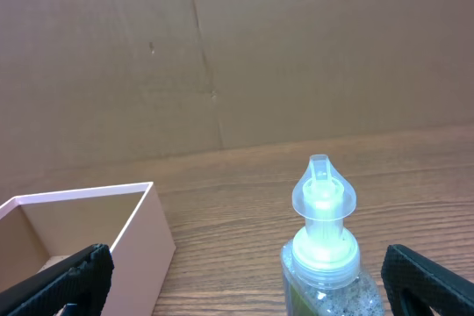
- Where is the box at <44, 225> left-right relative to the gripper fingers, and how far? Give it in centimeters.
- left 26.3 centimeters
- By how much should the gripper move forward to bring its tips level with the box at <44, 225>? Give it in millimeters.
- 227 millimeters
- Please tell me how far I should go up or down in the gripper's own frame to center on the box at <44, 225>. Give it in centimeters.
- down 16.5 centimeters
